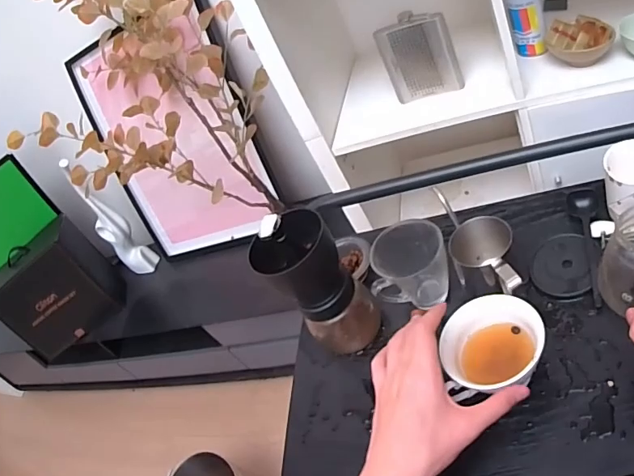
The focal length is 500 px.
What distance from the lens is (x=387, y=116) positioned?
0.90 metres

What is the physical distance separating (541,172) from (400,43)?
355mm

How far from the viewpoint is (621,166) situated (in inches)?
19.45

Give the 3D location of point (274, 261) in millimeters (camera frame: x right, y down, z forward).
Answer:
(-47, 25, 536)

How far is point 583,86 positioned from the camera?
0.73 m

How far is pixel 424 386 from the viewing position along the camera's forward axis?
15.36 inches

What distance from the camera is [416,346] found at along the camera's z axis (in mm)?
419

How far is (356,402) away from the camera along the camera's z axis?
55.9 centimetres

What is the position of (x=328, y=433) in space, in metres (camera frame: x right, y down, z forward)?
(0.004, 0.223, 0.543)

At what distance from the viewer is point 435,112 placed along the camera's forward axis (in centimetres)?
84.8

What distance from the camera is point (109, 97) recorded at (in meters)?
1.26

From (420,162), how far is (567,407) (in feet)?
3.50

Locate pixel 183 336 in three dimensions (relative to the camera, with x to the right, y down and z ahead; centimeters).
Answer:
(-44.7, 31.4, 156.4)

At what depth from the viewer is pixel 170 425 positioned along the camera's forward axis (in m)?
1.65
